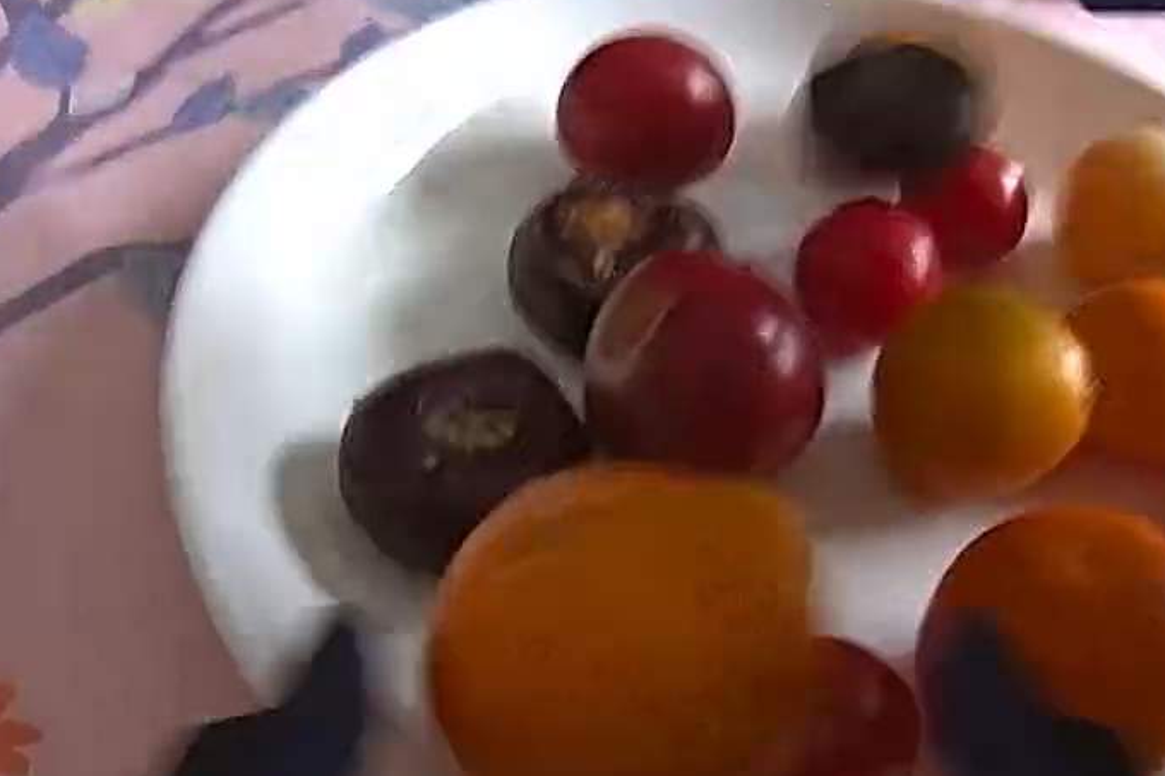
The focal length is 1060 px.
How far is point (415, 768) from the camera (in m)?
0.125
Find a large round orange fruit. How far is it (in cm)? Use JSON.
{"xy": [614, 658], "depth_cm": 11.0}
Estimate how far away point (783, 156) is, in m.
0.257
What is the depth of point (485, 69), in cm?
24.0
